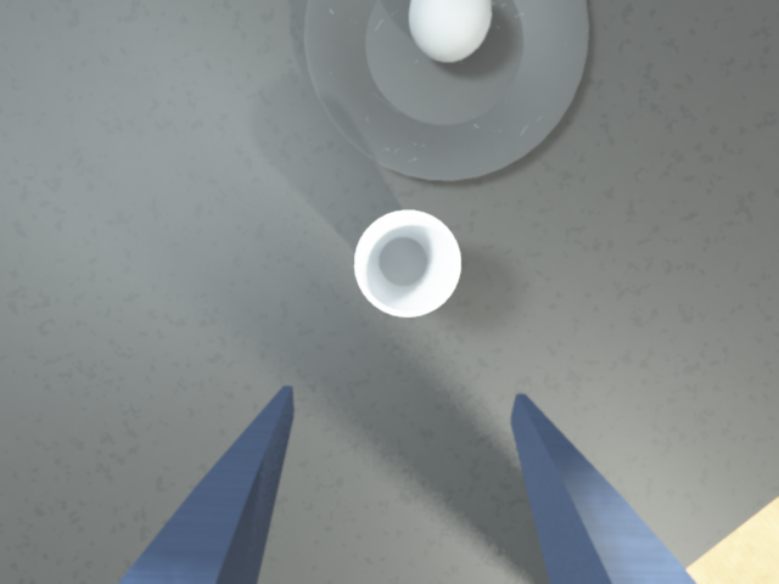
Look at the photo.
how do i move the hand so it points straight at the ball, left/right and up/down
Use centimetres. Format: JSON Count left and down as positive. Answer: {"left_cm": -3.9, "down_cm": -13.9}
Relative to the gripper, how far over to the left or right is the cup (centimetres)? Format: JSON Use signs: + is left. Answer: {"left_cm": -1.0}
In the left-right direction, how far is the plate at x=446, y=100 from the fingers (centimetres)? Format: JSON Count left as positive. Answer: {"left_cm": -4.4}
